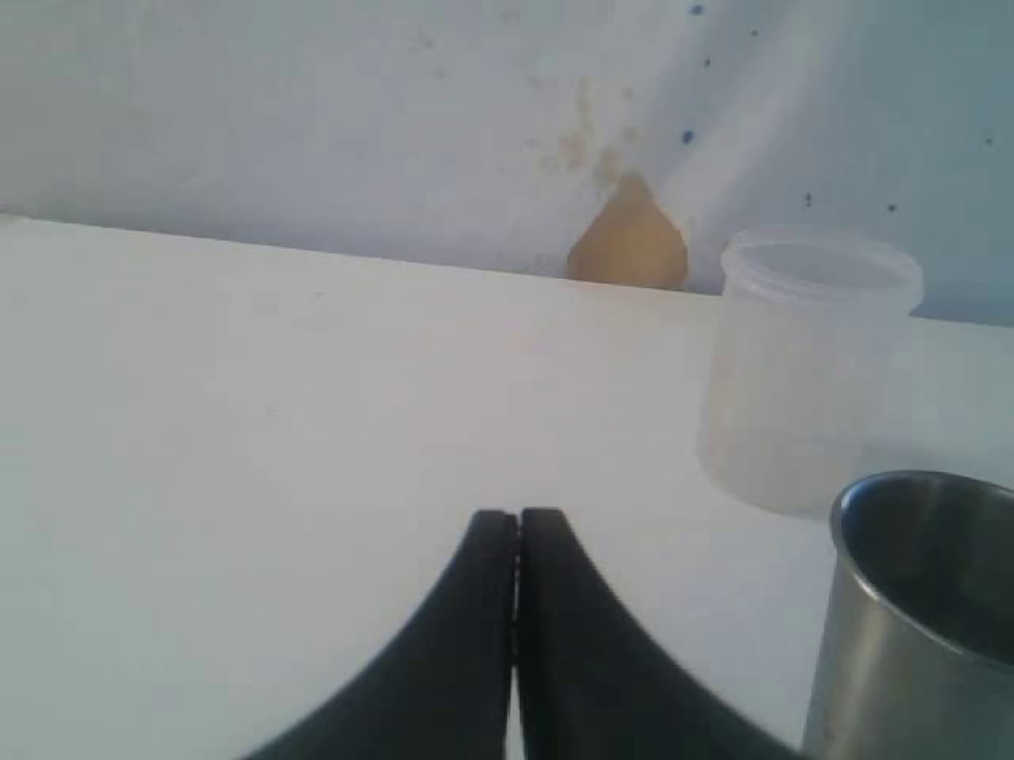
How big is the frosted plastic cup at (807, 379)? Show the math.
Real size ≈ 16.1 cm
Edge pixels: (791, 512), (827, 231)
Size in pixels = sqrt((827 - 791)^2 + (512 - 231)^2) = 283 px
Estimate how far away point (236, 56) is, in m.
0.69
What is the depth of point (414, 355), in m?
0.58
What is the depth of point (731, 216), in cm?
68.6
